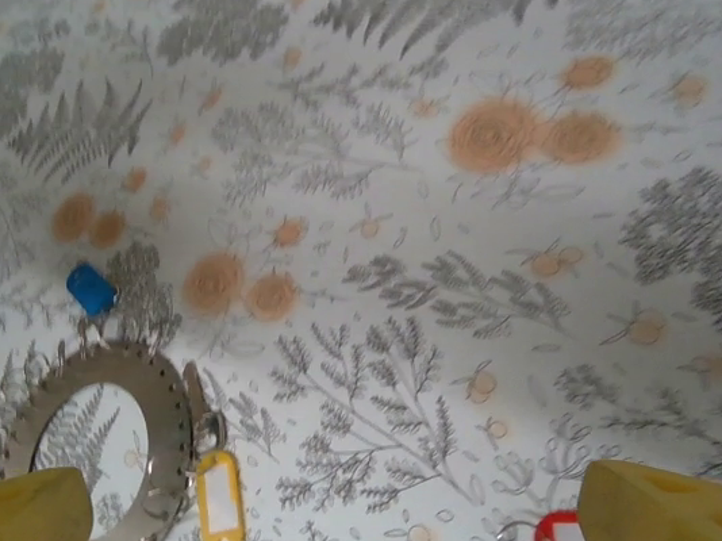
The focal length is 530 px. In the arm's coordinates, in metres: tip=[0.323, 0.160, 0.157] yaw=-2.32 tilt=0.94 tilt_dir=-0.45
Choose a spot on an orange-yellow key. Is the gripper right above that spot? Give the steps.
Orange-yellow key: pixel (218, 476)
Where the gripper would land: (466, 513)
Gap right in the image ≈ -0.117 m
Gap up in the image ≈ 0.021 m
Image right, in the arm's axes = (cos(yaw), sin(yaw)) = (cos(-2.32), sin(-2.32)) = (-0.681, -0.732)
Image up, in the arm's axes = (-sin(yaw), cos(yaw)) = (0.732, -0.681)
Move = gap right · image right + gap up · image up = -0.117 · (-0.681, -0.732) + 0.021 · (0.732, -0.681) = (0.095, 0.071) m
Goal = tip + move = (0.323, 0.160) + (0.095, 0.071) = (0.418, 0.231) m
Distance to move = √(0.095² + 0.071²) = 0.119 m
Lined up (within 0.02 m)? 0.119 ≥ 0.02, so no
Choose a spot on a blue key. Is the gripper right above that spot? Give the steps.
Blue key: pixel (88, 287)
Where the gripper would land: (466, 513)
Gap right in the image ≈ -0.219 m
Gap up in the image ≈ 0.140 m
Image right, in the arm's axes = (cos(yaw), sin(yaw)) = (cos(-2.32), sin(-2.32)) = (-0.681, -0.732)
Image up, in the arm's axes = (-sin(yaw), cos(yaw)) = (0.732, -0.681)
Move = gap right · image right + gap up · image up = -0.219 · (-0.681, -0.732) + 0.140 · (0.732, -0.681) = (0.252, 0.065) m
Goal = tip + move = (0.323, 0.160) + (0.252, 0.065) = (0.575, 0.225) m
Distance to move = √(0.252² + 0.065²) = 0.260 m
Lined up (within 0.02 m)? 0.260 ≥ 0.02, so no
